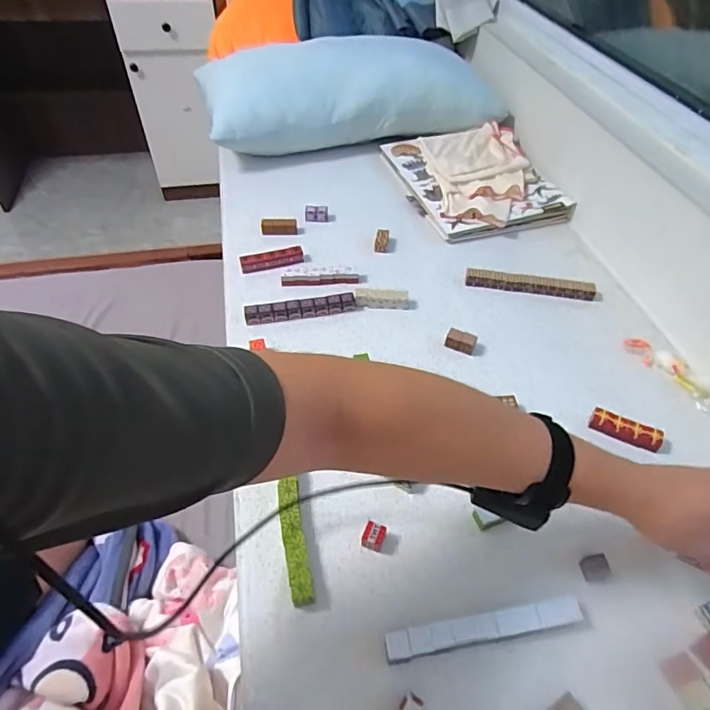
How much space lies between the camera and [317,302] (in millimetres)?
783

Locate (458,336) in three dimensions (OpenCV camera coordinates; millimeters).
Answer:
(150, -28, 724)

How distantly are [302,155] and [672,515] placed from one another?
1.019m

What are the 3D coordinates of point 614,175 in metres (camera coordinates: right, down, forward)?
(0.505, -0.350, 0.956)

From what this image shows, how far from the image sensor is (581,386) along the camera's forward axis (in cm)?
69.2

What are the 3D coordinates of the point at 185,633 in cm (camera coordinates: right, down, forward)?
(-20.4, 33.7, 63.6)

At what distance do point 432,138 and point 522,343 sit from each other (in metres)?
0.616

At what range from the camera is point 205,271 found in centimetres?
131.9

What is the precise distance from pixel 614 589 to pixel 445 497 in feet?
0.619

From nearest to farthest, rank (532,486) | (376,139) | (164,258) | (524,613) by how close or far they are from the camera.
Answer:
(532,486) → (524,613) → (376,139) → (164,258)

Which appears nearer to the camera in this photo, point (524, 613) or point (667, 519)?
point (667, 519)

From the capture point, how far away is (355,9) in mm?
1261

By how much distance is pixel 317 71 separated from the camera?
109.5 cm

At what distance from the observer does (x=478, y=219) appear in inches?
36.54

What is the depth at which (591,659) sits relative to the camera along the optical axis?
46.8cm

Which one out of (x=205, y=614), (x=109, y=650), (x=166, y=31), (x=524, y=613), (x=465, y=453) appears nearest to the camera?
(x=465, y=453)

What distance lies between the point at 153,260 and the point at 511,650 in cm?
121.8

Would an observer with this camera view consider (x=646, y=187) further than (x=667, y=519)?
Yes

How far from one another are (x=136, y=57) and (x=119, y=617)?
2.240 meters

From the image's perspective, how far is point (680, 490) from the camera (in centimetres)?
41.6

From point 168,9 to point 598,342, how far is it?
1965mm

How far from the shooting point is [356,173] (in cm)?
111.4

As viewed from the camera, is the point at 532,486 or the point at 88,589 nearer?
the point at 532,486
